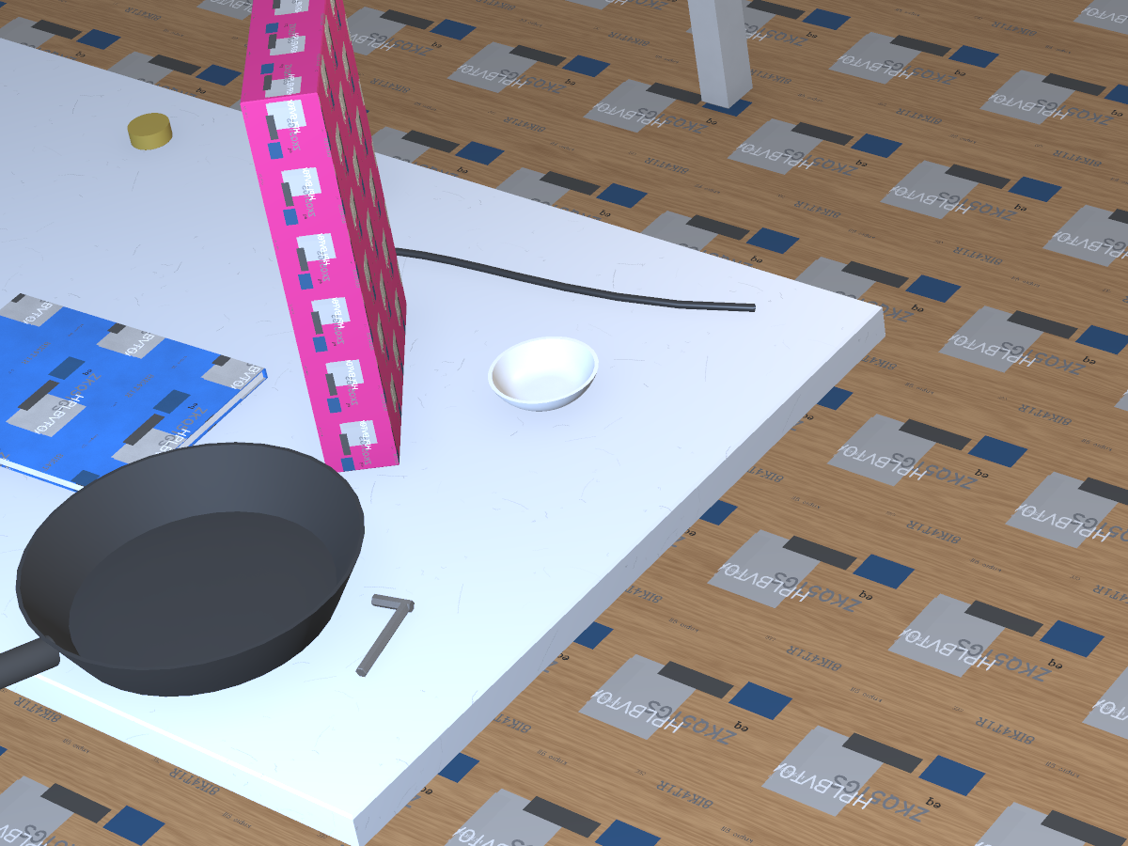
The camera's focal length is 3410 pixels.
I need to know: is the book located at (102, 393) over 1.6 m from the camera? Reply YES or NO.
YES
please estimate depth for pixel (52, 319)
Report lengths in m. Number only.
2.62
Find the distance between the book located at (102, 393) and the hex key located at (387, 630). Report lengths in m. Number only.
0.38
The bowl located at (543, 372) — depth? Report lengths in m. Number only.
2.48
